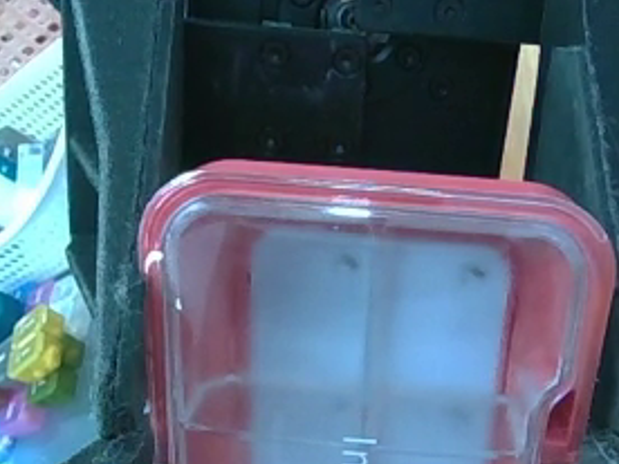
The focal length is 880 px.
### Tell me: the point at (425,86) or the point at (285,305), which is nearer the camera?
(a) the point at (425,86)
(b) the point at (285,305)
b

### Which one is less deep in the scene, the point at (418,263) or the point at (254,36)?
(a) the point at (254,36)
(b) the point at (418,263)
b

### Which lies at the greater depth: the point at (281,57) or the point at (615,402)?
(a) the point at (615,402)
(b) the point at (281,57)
b

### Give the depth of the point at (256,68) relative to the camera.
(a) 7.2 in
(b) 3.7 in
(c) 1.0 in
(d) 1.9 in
a

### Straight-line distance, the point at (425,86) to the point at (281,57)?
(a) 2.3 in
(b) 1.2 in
b

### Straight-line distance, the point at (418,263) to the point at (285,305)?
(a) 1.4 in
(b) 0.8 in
b

